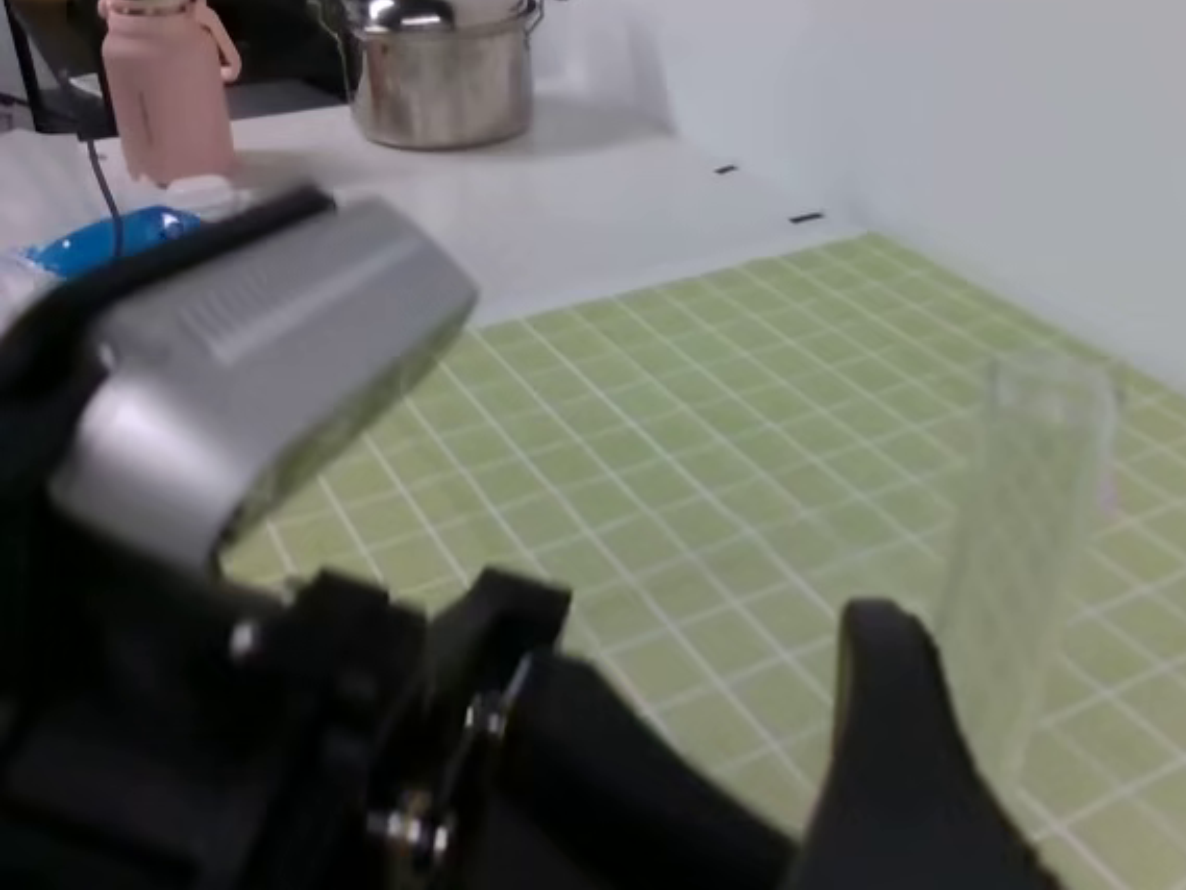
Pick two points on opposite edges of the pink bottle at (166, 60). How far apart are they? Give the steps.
Real size: about 12.1 cm
Opposite edges: (107, 71), (234, 49)
Apparent size = sqrt((234 - 107)^2 + (71 - 49)^2) = 129 px
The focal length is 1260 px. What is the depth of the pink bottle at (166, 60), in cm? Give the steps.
Depth = focal length * real size / apparent size = 1260 * 12.1 / 129 = 118.2 cm
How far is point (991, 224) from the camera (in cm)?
97.8
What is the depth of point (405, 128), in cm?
132.9
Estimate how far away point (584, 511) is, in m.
0.738
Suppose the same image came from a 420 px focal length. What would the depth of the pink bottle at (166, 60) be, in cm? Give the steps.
Depth = focal length * real size / apparent size = 420 * 12.1 / 129 = 39.4 cm
